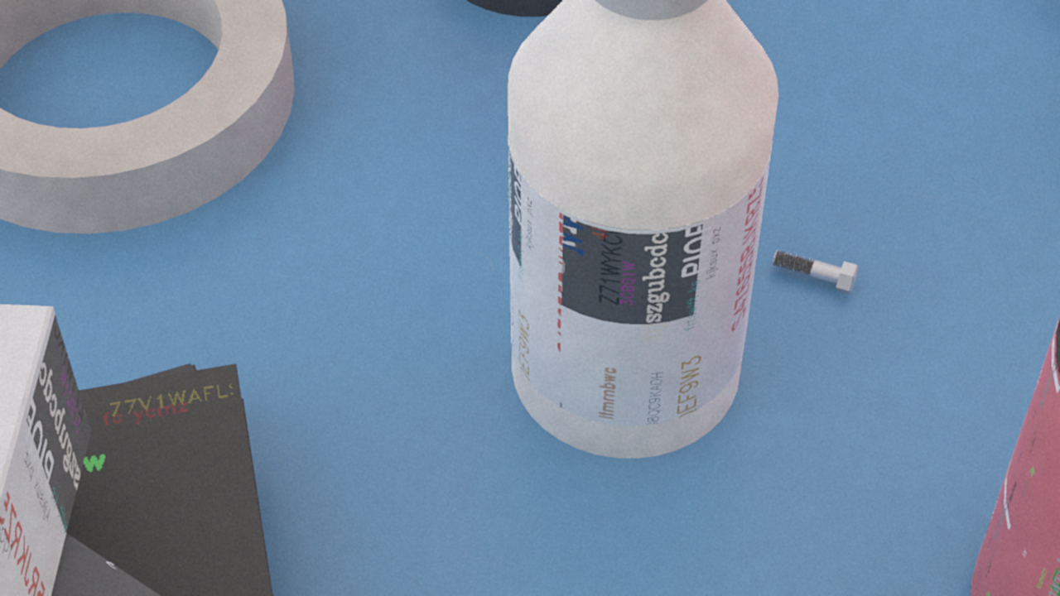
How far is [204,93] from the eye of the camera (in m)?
0.564

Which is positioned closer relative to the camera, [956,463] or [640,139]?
[640,139]

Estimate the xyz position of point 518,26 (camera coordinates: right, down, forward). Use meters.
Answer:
(-0.004, -0.087, 0.617)

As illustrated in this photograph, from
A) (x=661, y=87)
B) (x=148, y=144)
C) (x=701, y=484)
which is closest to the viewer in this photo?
(x=661, y=87)

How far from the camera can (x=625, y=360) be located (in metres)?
0.477

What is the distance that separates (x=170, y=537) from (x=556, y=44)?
0.147 metres

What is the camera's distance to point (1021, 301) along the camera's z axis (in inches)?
21.42

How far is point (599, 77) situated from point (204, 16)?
0.223 meters

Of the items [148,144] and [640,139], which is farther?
[148,144]

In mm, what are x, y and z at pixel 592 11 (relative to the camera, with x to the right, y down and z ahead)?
(14, -63, 421)

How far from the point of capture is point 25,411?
397 mm

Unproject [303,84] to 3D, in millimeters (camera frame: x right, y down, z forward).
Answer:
(-71, -67, 600)

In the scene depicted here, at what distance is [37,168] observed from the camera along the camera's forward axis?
1.787 feet

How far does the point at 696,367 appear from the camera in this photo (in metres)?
0.486

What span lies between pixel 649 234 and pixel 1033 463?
99 mm

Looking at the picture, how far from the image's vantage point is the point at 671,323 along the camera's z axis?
0.467 m

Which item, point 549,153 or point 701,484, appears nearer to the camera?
point 549,153

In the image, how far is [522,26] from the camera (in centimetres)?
61.7

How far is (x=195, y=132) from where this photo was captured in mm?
554

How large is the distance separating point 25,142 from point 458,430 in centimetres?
15.3

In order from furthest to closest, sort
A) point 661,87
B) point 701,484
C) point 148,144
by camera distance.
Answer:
point 148,144, point 701,484, point 661,87

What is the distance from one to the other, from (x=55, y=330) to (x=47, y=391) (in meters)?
0.014

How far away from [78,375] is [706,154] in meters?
0.200
